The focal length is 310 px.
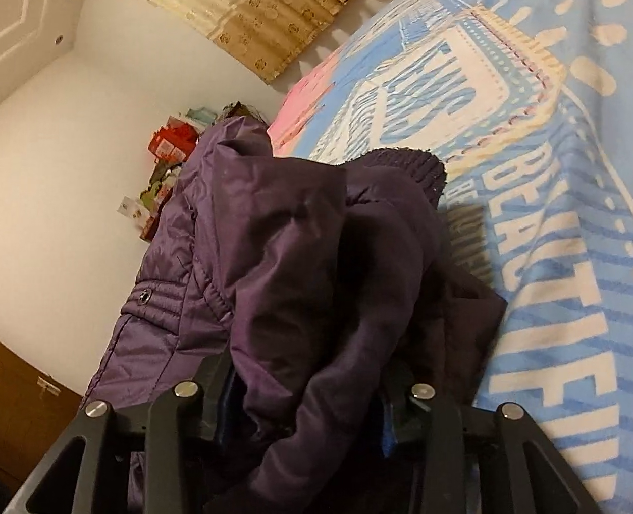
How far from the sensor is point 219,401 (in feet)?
0.24

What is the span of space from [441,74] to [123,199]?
1938 mm

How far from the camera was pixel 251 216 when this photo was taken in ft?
0.28

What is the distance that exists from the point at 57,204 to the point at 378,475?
7.368ft

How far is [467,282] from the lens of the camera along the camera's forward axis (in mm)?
107

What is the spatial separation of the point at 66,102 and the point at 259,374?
2.79 metres

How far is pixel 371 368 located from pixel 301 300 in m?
0.03

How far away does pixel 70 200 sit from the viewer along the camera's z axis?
154.4 centimetres

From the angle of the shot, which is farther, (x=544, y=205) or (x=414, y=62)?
(x=414, y=62)

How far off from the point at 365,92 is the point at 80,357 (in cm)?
193.3

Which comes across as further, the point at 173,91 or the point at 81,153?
the point at 173,91

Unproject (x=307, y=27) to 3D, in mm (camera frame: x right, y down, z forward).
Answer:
(-41, -1386, 1493)

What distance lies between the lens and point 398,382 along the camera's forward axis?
8.0 centimetres

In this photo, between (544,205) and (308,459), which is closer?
(308,459)

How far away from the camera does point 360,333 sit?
0.08m

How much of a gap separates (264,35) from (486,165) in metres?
2.01

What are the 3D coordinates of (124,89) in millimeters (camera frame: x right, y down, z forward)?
(-1628, -1434, 1975)

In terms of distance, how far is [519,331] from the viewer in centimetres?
8.5

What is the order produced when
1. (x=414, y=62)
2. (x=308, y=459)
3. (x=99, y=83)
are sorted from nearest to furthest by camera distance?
(x=308, y=459), (x=414, y=62), (x=99, y=83)

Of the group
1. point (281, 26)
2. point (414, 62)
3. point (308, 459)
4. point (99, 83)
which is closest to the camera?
point (308, 459)

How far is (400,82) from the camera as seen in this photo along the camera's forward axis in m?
0.29

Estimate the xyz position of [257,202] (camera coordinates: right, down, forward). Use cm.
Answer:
(-1.7, -1.6, 8.6)

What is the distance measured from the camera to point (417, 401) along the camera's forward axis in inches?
2.76
